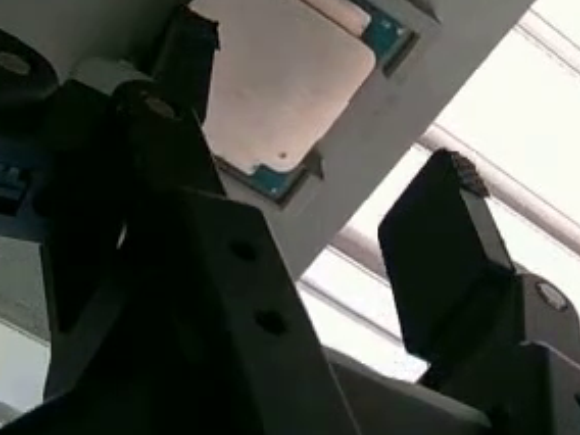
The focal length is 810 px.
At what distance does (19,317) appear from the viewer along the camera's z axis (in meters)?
0.245

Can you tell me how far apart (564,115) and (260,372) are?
163 millimetres

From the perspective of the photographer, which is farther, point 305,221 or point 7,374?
point 7,374

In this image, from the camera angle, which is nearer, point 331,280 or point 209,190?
point 209,190

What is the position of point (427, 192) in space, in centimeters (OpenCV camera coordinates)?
(2.6, -0.5, 15.2)

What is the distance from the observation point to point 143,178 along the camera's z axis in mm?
99

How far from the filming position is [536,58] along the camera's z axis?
0.671 feet

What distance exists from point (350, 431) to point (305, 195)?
0.131 meters

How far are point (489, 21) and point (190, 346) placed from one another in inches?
5.44

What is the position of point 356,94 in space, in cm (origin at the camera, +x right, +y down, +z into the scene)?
(1.6, -3.0, 19.9)

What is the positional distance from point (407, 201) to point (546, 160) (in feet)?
0.264

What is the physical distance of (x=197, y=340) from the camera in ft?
0.265

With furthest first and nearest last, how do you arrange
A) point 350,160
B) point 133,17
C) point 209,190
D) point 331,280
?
point 331,280
point 350,160
point 133,17
point 209,190

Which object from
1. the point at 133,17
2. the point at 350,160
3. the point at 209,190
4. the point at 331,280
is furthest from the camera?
the point at 331,280

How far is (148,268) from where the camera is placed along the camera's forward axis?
3.71 inches

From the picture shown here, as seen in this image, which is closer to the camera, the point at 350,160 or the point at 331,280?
the point at 350,160

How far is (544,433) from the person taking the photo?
0.090 metres

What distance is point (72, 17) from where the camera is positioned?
19.0cm

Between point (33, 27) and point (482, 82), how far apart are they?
0.113 metres

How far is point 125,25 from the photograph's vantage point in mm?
191

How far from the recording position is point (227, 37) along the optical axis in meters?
0.178

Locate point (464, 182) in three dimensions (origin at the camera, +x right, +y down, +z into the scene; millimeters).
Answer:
(31, -6, 146)

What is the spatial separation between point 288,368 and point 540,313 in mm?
56
